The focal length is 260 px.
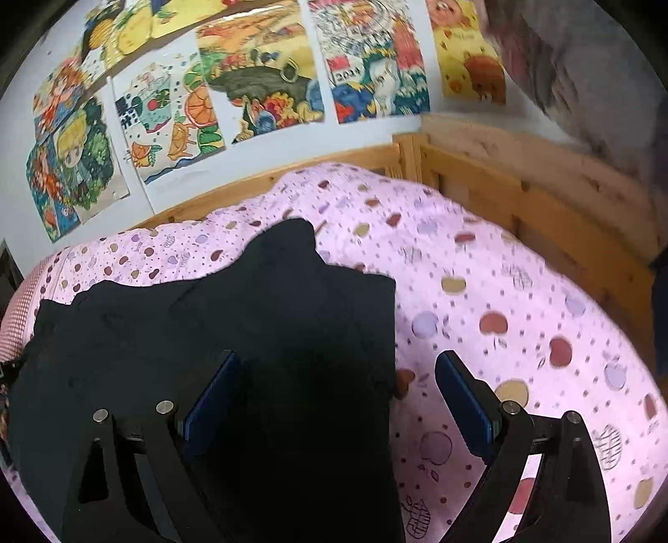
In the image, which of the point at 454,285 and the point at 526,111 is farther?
the point at 526,111

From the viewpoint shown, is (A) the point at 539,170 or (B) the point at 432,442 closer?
(B) the point at 432,442

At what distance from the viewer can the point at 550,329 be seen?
4.46 inches

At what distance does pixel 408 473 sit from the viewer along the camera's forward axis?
0.10m

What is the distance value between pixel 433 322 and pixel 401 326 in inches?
0.83

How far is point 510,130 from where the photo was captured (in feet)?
0.91

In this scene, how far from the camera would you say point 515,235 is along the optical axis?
1.059ft

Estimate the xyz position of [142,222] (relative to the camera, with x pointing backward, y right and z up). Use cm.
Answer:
(-54.0, -52.4, 16.2)

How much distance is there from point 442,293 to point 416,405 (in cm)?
7.8

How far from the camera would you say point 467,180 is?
400mm

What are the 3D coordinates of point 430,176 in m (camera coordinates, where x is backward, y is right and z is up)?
(-0.536, 0.219, 0.244)

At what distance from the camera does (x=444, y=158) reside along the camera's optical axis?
449 millimetres

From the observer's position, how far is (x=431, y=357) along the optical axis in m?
0.14

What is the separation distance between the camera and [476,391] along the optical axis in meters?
0.08

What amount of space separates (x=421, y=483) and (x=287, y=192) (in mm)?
399

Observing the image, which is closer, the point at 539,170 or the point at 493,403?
the point at 493,403

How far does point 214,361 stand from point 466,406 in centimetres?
9.9

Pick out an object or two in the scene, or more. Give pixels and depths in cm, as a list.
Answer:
- sheet [522,318]: 12.8 cm
